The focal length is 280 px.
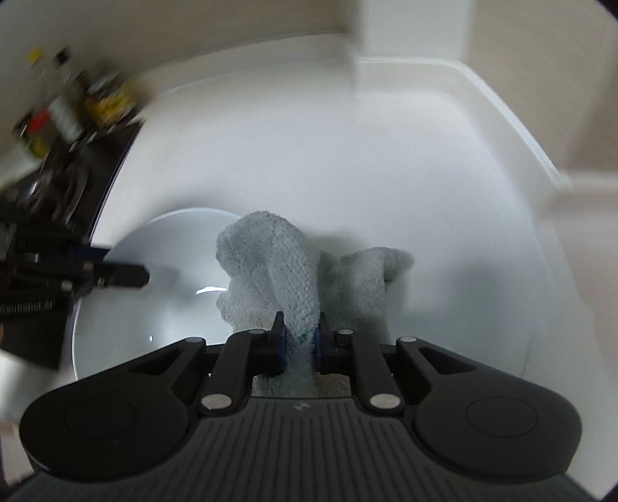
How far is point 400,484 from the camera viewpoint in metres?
0.033

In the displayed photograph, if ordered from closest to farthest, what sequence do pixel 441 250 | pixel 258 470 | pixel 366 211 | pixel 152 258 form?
pixel 258 470 < pixel 152 258 < pixel 441 250 < pixel 366 211

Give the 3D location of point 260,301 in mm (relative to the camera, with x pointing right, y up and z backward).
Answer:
(-20, -25, -141)

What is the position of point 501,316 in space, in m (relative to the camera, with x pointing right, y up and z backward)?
(0.161, -0.052, -0.186)

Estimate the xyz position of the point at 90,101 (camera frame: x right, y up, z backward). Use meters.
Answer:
(-0.376, 0.269, -0.360)

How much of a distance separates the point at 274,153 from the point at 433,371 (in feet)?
0.949

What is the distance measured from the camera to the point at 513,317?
183 mm

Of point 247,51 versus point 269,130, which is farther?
point 247,51

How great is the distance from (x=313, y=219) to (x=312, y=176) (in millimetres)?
54

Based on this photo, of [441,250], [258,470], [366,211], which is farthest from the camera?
[366,211]

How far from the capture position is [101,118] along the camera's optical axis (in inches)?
15.44

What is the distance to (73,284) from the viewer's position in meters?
0.129

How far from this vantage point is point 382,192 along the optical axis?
262 millimetres

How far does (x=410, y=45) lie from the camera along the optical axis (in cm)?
28.9

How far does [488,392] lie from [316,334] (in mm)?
70

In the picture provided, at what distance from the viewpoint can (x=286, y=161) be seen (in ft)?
0.980

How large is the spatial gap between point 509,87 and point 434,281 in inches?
9.44

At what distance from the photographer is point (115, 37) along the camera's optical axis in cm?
32.8

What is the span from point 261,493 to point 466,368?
6.0cm

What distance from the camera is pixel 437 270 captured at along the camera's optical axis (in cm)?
21.5

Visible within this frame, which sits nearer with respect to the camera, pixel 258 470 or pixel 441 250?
pixel 258 470
